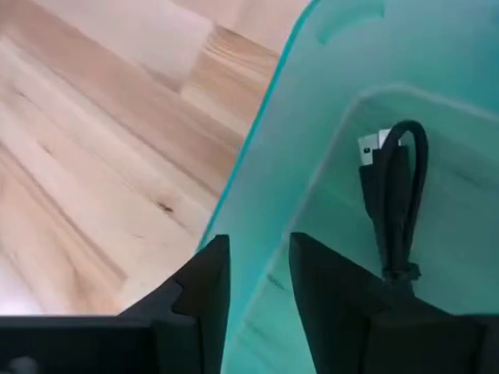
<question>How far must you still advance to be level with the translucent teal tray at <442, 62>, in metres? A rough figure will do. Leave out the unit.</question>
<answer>0.04</answer>
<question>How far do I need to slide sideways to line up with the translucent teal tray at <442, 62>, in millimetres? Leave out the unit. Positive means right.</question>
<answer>+75</answer>
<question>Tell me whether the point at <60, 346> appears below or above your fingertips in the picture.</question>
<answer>below</answer>
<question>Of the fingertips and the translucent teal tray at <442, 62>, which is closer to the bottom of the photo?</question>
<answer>the fingertips</answer>
